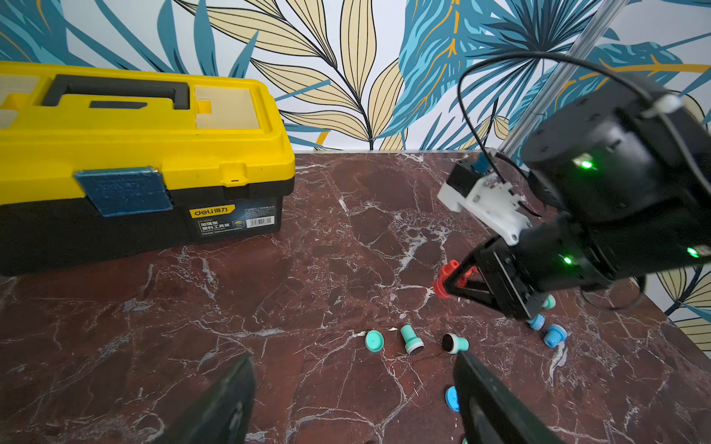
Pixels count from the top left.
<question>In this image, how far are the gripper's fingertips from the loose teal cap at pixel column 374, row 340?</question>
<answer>It measures 28.9 cm.</answer>
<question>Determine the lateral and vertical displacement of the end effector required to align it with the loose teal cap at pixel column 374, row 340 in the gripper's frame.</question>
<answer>It's 2.8 cm right and 22.0 cm down.</answer>
